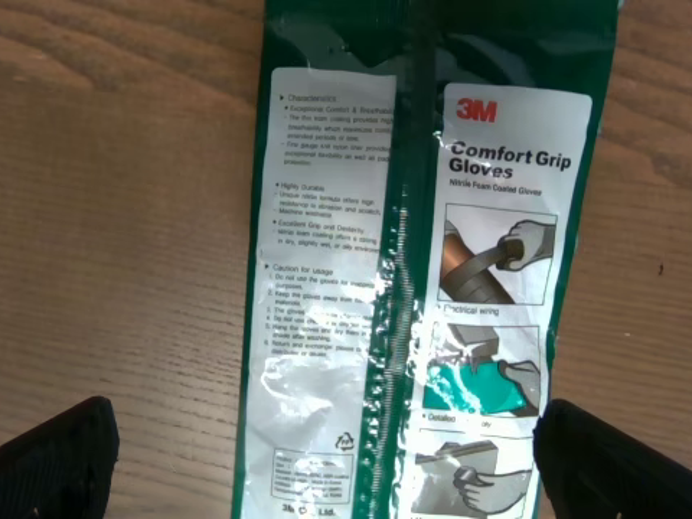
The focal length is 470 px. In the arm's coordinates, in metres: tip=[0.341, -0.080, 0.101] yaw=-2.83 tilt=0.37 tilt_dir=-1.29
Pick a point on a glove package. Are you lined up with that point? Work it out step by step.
Glove package: pixel (431, 98)
Where the gripper would land: (316, 322)
Error right in the picture ~ 0.043 m
Error up in the picture ~ 0.089 m
Picture right, in the arm's axes = (cos(yaw), sin(yaw)) = (cos(-2.83), sin(-2.83)) = (-0.952, -0.307)
Picture up, in the arm's axes = (-sin(yaw), cos(yaw)) = (0.307, -0.952)
Move = error right * picture right + error up * picture up = 0.043 * (-0.952, -0.307) + 0.089 * (0.307, -0.952) = (-0.014, -0.098) m
Goal = tip + move = (0.341, -0.080) + (-0.014, -0.098) = (0.327, -0.178) m
Distance to move = sqrt((-0.014)**2 + (-0.098)**2) = 0.099 m
Lined up (within 0.02 m)? 0.099 >= 0.02, so no
